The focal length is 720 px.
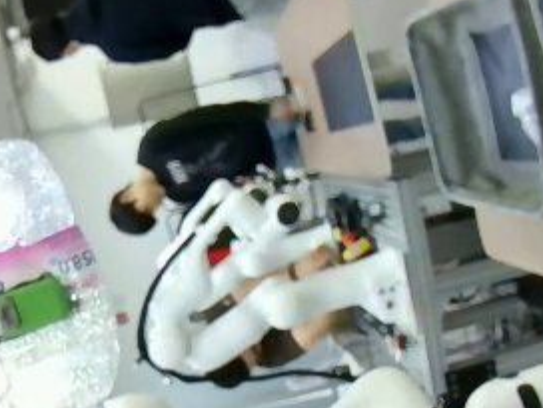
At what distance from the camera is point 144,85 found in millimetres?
5556

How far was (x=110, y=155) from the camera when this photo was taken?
18.003ft

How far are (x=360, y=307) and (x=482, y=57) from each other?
1390mm

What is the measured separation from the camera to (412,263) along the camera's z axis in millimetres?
1916

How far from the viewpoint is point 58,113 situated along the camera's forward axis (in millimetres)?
5477

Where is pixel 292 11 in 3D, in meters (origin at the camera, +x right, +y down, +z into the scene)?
(0.080, -0.650, 2.414)

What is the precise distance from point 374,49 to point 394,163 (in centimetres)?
30.8

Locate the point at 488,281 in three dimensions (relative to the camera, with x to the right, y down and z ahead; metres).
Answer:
(0.618, 0.209, 2.006)

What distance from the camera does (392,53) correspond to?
195.7cm

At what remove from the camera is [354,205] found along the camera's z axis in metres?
2.345

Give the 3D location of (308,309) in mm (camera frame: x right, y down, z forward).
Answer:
(109, 299, 2085)

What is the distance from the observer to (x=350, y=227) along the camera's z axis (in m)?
2.379

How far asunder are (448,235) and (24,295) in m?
2.184

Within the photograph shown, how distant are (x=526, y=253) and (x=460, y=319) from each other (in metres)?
1.800

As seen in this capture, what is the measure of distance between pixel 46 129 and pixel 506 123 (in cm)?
503.9

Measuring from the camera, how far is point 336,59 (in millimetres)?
2090

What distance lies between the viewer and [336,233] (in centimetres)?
242.8
